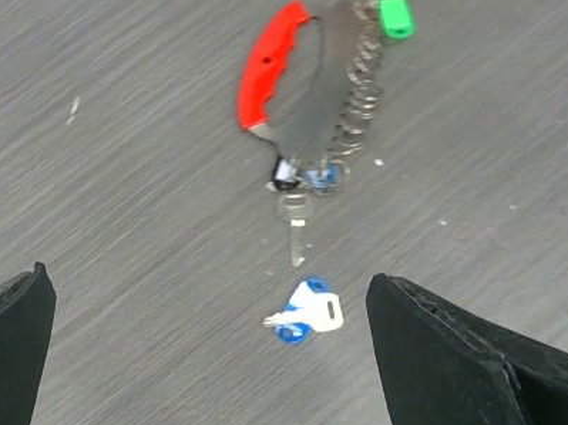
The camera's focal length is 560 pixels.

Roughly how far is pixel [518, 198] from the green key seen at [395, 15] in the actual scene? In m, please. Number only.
0.17
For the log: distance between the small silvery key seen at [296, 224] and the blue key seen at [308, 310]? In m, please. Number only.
0.06
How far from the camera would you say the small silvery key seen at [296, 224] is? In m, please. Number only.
0.40
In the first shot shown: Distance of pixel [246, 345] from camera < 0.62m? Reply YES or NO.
YES
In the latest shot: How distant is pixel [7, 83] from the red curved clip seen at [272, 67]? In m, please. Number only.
0.22
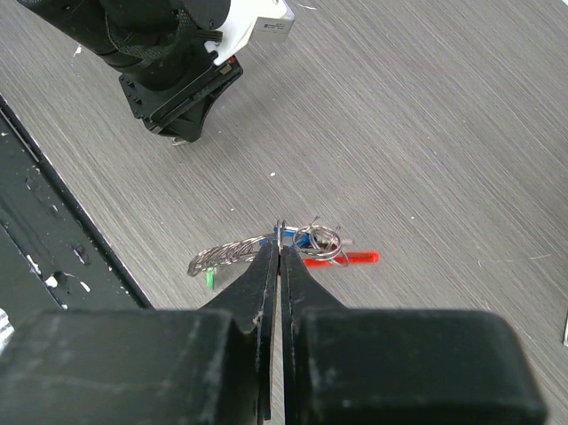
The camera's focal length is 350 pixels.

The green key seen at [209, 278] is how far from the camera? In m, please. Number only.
0.37
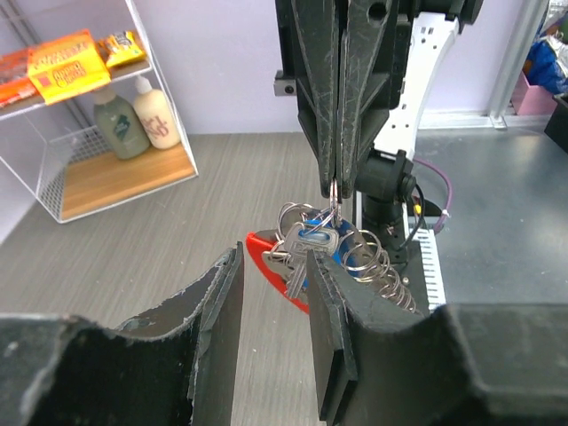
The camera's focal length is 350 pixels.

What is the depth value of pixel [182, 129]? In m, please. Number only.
0.81
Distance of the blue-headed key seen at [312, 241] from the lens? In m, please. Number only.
0.16
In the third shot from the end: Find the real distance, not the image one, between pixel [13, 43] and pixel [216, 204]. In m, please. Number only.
0.23
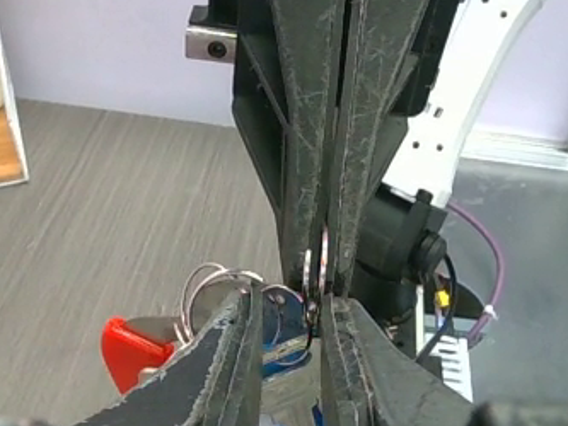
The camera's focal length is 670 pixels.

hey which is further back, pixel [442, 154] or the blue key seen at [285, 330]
pixel [442, 154]
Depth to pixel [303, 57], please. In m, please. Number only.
0.15
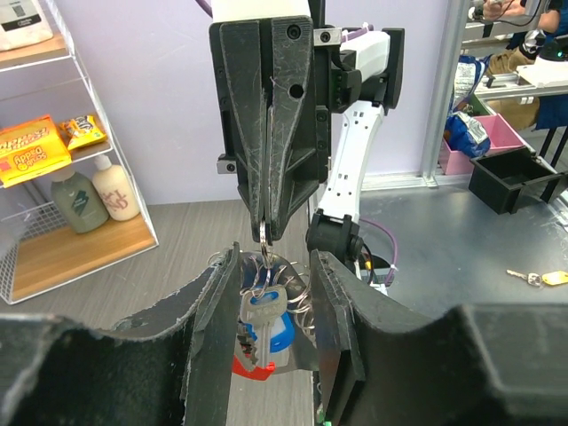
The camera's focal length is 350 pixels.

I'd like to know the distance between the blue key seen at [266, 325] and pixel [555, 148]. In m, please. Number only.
1.94
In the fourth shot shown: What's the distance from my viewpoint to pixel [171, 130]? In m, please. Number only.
0.82
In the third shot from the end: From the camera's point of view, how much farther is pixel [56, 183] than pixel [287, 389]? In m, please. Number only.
0.33
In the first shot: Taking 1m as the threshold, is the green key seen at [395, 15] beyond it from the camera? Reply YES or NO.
NO
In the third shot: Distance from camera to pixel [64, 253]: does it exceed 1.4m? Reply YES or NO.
NO
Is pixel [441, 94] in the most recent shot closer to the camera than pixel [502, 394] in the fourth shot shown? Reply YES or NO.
NO
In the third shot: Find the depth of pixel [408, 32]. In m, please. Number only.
0.18
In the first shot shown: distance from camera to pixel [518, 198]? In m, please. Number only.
0.41
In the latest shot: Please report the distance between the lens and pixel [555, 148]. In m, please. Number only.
1.60
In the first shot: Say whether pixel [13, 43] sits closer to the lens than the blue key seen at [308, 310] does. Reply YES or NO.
NO
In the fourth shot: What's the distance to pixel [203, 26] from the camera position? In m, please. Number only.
0.21
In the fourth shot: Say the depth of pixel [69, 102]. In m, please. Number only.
0.88
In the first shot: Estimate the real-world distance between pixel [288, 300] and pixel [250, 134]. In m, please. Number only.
0.13
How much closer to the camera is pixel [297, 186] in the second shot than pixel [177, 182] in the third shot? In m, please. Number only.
0.35
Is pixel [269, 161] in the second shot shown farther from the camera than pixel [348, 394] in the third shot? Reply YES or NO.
YES
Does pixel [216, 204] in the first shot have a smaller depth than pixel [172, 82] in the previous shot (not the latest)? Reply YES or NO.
YES
